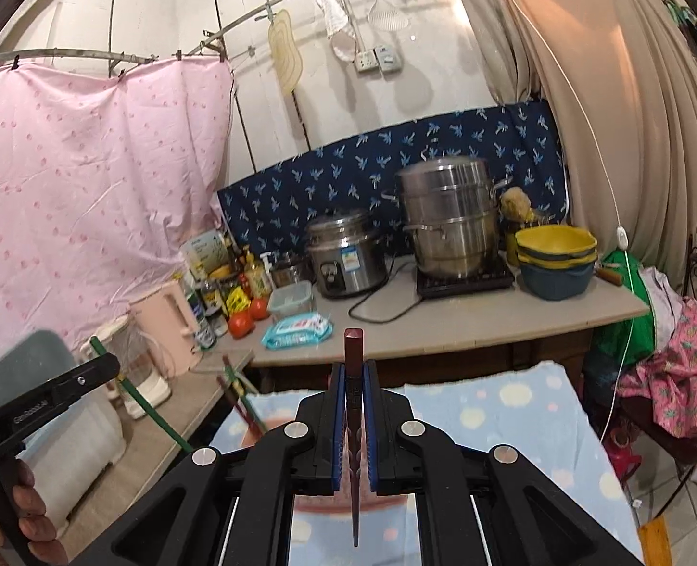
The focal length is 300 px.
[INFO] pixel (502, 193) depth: 82.8 cm
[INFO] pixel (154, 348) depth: 67.5 cm
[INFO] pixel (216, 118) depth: 110.7 cm
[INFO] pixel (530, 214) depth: 81.0 cm
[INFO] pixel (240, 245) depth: 133.3 cm
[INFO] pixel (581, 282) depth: 58.3 cm
